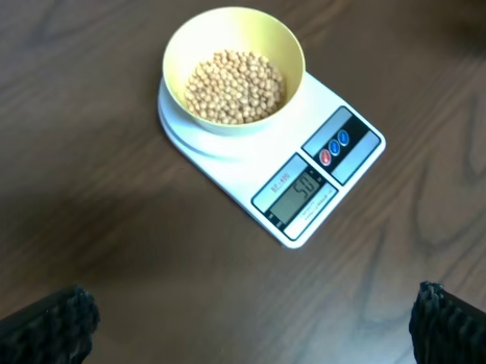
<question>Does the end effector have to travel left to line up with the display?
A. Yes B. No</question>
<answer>B</answer>
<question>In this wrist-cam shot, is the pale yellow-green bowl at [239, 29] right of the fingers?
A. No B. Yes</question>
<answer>A</answer>
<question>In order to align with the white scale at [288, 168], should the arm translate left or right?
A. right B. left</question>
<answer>A</answer>
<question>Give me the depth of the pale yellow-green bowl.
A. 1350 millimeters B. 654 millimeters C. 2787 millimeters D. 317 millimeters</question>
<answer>D</answer>
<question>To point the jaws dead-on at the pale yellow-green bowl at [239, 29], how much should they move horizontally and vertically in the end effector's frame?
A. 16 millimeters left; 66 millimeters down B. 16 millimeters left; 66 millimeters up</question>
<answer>B</answer>
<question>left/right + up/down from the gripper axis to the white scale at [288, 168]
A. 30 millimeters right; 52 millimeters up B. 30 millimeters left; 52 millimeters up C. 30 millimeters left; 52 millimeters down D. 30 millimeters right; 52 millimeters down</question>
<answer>D</answer>
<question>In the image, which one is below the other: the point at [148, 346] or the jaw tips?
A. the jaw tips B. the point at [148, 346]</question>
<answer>B</answer>
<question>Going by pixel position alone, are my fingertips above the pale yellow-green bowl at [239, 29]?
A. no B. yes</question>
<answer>A</answer>
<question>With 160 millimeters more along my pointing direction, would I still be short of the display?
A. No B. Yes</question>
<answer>B</answer>
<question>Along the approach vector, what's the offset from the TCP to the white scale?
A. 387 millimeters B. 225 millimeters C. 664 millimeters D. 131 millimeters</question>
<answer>B</answer>
